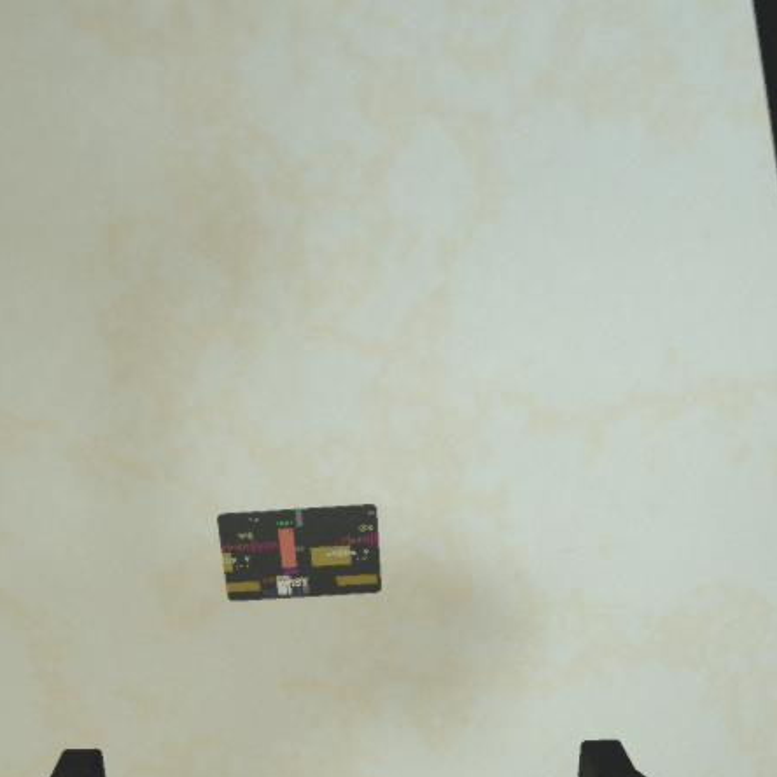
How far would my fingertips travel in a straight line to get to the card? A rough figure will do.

Something like 23 centimeters.

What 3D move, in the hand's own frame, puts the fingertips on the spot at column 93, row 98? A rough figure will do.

11 centimeters left, 17 centimeters up and 21 centimeters forward to get there.

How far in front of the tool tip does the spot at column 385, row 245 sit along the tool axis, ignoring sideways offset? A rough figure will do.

About 21 centimeters along the axis.

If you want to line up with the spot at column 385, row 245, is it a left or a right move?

Confirmed: right.

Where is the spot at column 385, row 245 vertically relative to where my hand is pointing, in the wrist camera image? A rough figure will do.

I'd say 10 centimeters up.

